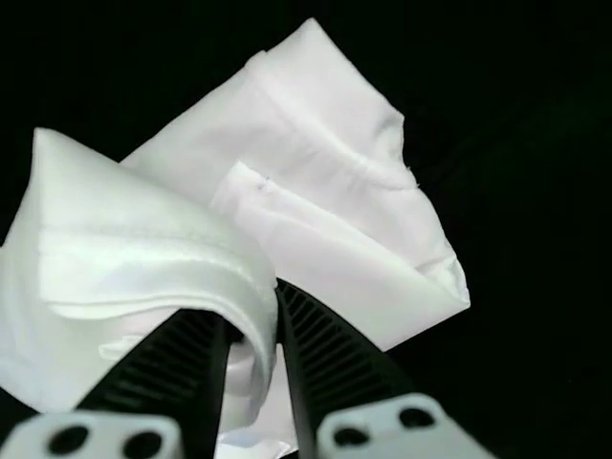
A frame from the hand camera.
What distance separates the spot at [509, 283] from the camera (inches)? It's 6.6 in away.
I want to know how far the spot at [211, 333] is from the camera. Answer in inches. Around 4.1 in.
Camera distance of the spot at [568, 78] (inches)? About 5.9 in.
